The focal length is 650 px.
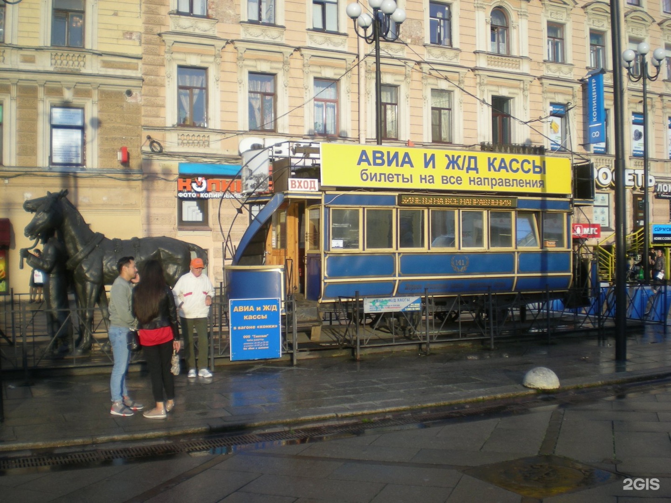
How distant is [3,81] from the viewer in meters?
22.3

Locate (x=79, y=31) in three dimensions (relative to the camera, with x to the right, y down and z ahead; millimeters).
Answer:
(-9097, -7822, 23125)

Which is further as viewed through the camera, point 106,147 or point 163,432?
point 106,147

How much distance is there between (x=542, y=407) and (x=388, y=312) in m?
4.53

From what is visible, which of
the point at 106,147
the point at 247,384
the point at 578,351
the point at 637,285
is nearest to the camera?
the point at 247,384

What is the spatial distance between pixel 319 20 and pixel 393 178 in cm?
1533

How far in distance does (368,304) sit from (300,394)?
3276 mm

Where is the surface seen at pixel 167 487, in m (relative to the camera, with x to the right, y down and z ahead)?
(-1.48, 2.08, 5.72)

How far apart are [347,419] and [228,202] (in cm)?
1753

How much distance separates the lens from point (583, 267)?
52.9 feet

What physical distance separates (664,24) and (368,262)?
29.6m

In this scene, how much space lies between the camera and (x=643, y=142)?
29297mm

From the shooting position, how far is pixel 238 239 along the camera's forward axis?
24.6 meters

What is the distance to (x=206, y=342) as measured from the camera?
10.4m

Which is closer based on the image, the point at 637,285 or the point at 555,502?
the point at 555,502

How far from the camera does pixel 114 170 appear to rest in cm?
2319

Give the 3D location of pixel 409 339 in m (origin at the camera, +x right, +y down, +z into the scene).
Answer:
(1.51, 1.78, 13.23)

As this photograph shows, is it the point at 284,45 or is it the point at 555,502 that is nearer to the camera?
the point at 555,502

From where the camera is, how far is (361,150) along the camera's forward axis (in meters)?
12.7

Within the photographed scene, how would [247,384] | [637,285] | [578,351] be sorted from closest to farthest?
[247,384] → [578,351] → [637,285]

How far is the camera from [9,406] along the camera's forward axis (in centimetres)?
854

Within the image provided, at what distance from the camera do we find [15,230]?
2238 cm

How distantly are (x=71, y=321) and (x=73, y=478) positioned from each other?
5.63 m
